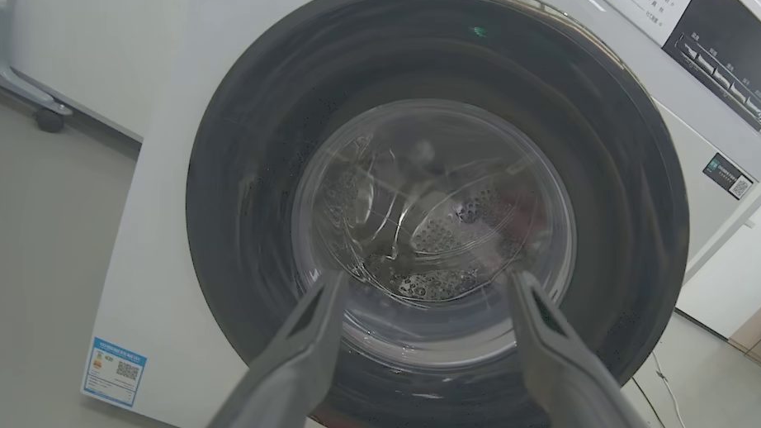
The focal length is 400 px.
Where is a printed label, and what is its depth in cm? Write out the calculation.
Pixel: (117, 364)
Edges: (89, 364), (140, 380)
Span in pixels = √((140 − 89)² + (380 − 364)²) = 53 px
Real span ≈ 5.9 cm
Depth = focal length × real span ÷ span in pixels = 400 × 5.9 ÷ 53 = 44.5 cm
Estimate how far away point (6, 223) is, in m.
0.642
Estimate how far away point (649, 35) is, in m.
0.346
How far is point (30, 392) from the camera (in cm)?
48.5
